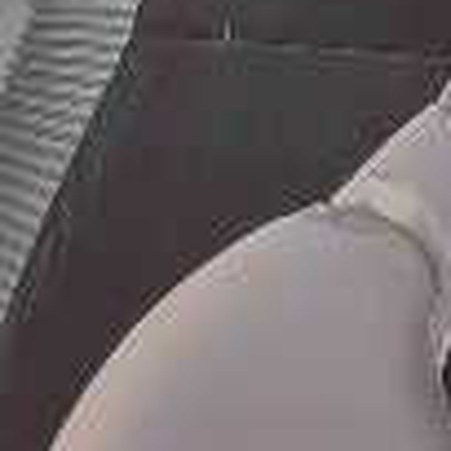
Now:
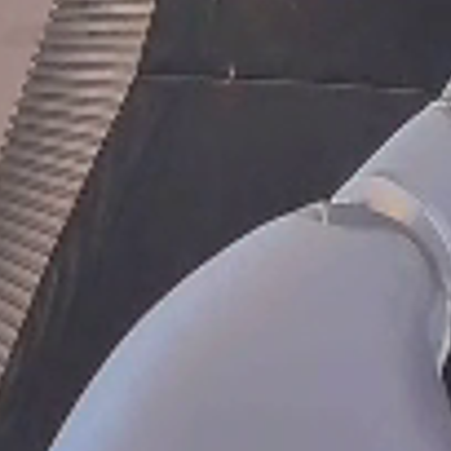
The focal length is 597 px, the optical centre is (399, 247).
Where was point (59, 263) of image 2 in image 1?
[54, 225]
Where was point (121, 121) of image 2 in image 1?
[116, 82]
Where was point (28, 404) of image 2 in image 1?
[23, 367]
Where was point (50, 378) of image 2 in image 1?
[45, 340]
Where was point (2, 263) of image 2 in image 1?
out of view
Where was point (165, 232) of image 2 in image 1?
[160, 194]
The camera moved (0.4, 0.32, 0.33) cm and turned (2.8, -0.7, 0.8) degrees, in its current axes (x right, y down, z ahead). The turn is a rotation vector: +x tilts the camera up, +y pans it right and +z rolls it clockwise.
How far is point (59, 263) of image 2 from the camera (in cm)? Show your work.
Same point in image 1: (54, 225)
Lens distortion: too large to triangulate
Depth by eye ≈ 118.8 cm
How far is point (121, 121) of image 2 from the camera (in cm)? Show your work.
Same point in image 1: (116, 82)
Lens distortion: too large to triangulate
Depth by eye ≈ 120.3 cm
